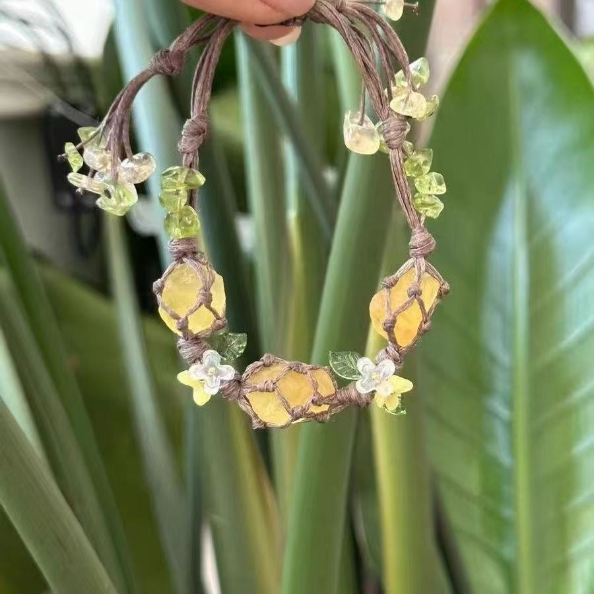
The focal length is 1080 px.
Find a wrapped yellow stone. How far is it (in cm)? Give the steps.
Pixel: (288, 390)
Endpoints: (247, 399), (333, 382)
Size in the image = sqrt((333 - 247)^2 + (399 - 382)^2) = 88 px
Actual size: about 1.8 cm
Distance from the camera = focal length * actual size / size in the image = 1080 * 1.8 / 88 = 22.1 cm
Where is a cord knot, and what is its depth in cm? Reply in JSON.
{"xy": [194, 133], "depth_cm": 21.5}
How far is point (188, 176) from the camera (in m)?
0.222
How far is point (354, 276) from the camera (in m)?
0.264
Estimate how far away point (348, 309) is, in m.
0.267
